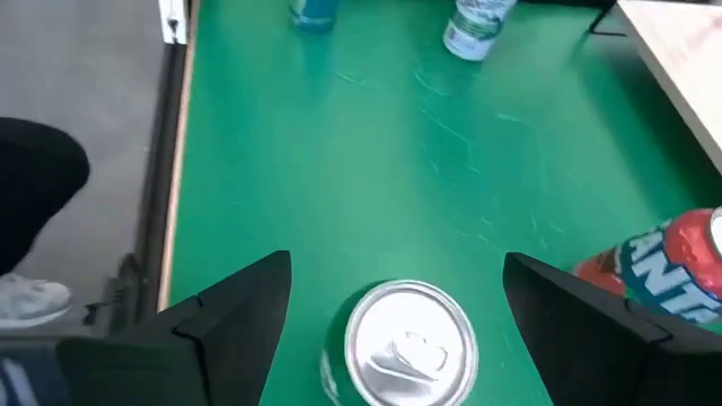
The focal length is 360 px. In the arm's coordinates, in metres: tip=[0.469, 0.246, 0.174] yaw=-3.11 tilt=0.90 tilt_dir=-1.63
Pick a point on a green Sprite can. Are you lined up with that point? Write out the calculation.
Green Sprite can: pixel (399, 355)
Where the gripper would land, going straight down: (372, 316)
Gap right in the image ≈ 0.012 m
Gap up in the image ≈ -0.016 m
Image right, in the arm's axes = (cos(yaw), sin(yaw)) = (cos(-3.11), sin(-3.11)) = (-1.000, -0.032)
Image up, in the arm's axes = (-sin(yaw), cos(yaw)) = (0.032, -1.000)
Move = gap right × image right + gap up × image up = 0.012 × (-1.000, -0.032) + (-0.016) × (0.032, -1.000) = (-0.013, 0.016) m
Goal = tip + move = (0.469, 0.246) + (-0.013, 0.016) = (0.456, 0.262) m
Distance to move = √((-0.013)² + 0.016²) = 0.021 m
Lined up (within 0.02 m)? 0.021 ≥ 0.02, so no
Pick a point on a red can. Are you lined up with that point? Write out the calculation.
Red can: pixel (660, 270)
Where the gripper would land, going straight down: (372, 316)
Gap right in the image ≈ 0.182 m
Gap up in the image ≈ 0.037 m
Image right, in the arm's axes = (cos(yaw), sin(yaw)) = (cos(-3.11), sin(-3.11)) = (-1.000, -0.032)
Image up, in the arm's axes = (-sin(yaw), cos(yaw)) = (0.032, -1.000)
Move = gap right × image right + gap up × image up = 0.182 × (-1.000, -0.032) + 0.037 × (0.032, -1.000) = (-0.181, -0.043) m
Goal = tip + move = (0.469, 0.246) + (-0.181, -0.043) = (0.288, 0.203) m
Distance to move = √((-0.181)² + (-0.043)²) = 0.186 m
Lined up (within 0.02 m)? 0.186 ≥ 0.02, so no
